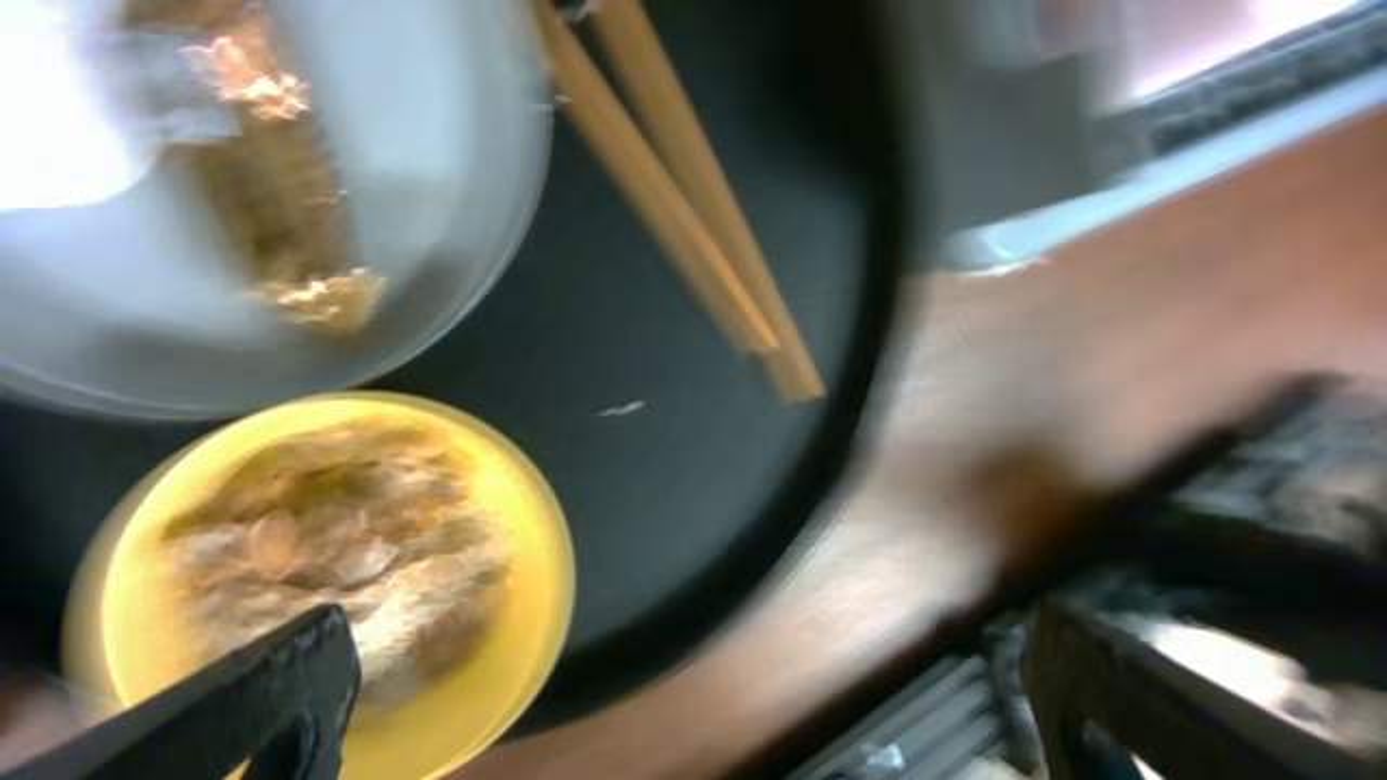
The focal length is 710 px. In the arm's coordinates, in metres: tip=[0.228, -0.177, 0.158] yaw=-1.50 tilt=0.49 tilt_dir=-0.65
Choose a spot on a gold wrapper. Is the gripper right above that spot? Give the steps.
Gold wrapper: pixel (267, 174)
Spot straight below the gripper: (534, 438)
Offset right in the image ≈ -0.079 m
Offset up in the image ≈ 0.086 m
Image right, in the arm's axes = (cos(yaw), sin(yaw)) = (cos(-1.50), sin(-1.50)) = (0.071, -0.997)
Image up, in the arm's axes = (-sin(yaw), cos(yaw)) = (0.997, 0.071)
Move = offset right · image right + offset up · image up = -0.079 · (0.071, -0.997) + 0.086 · (0.997, 0.071) = (0.080, 0.085) m
Goal = tip + move = (0.228, -0.177) + (0.080, 0.085) = (0.308, -0.092) m
Distance to move = √(0.080² + 0.085²) = 0.117 m
Lined up (within 0.02 m)? 0.117 ≥ 0.02, so no
